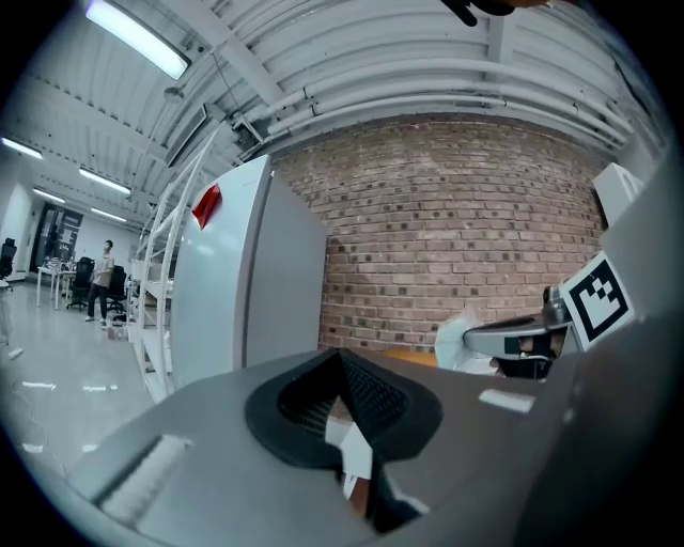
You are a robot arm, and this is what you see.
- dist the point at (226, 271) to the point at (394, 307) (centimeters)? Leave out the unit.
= 74.1
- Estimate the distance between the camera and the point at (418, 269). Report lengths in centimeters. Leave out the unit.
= 77.8
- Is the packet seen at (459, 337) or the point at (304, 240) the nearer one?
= packet seen at (459, 337)
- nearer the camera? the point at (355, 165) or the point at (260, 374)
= point at (260, 374)
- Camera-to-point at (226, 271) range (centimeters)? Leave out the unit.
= 38.4
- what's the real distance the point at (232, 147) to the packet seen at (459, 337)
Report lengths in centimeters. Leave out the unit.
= 229.1
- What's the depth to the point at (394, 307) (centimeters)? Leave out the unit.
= 79.0
